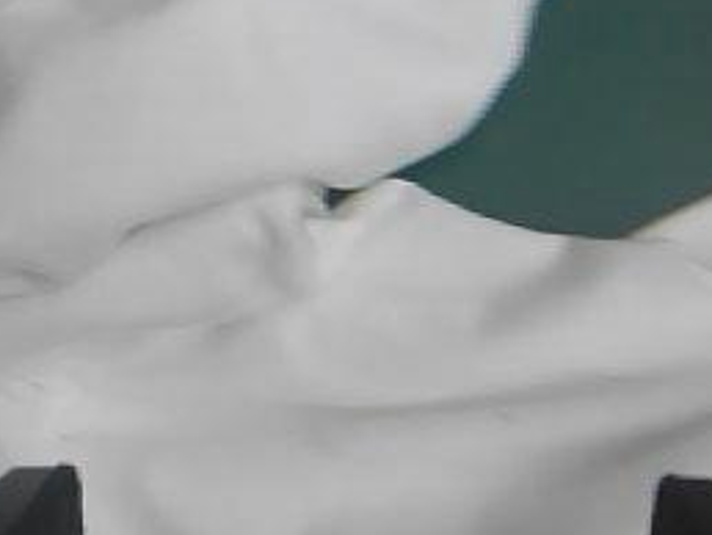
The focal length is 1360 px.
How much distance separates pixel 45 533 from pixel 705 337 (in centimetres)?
18.2

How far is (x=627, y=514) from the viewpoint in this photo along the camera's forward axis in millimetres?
264

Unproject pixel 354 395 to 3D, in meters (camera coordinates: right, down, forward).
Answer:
(0.000, 0.025, 0.266)

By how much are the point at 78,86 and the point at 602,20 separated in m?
0.10

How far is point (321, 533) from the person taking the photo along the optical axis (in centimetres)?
26.3

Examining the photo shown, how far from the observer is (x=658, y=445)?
0.27m

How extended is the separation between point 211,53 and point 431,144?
0.154 feet

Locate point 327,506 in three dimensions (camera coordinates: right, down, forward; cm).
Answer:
(-0.6, 4.6, 26.3)

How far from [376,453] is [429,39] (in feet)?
0.27

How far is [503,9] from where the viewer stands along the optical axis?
26.2 cm

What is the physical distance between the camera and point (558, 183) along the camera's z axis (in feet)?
0.88

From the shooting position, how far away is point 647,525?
0.26 meters

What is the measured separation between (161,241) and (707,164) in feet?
0.35

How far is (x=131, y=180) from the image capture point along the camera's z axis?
0.25m

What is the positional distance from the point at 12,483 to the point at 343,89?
151mm

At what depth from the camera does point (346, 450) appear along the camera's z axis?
0.867 ft

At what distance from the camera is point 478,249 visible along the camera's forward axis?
265 millimetres

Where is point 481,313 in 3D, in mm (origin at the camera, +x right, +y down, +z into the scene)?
(24, 9, 265)
